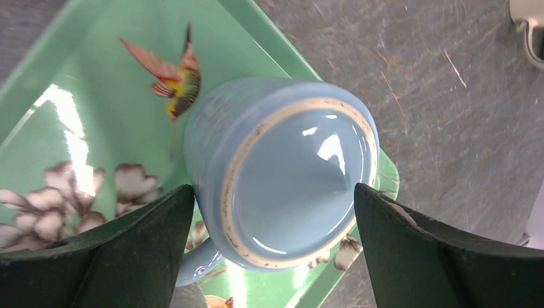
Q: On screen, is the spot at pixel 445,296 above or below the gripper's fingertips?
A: Below.
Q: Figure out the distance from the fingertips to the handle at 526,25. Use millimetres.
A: Approx. 361 millimetres.
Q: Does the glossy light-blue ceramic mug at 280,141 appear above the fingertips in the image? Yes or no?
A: Yes.
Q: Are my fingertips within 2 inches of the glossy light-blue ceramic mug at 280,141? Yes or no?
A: Yes.
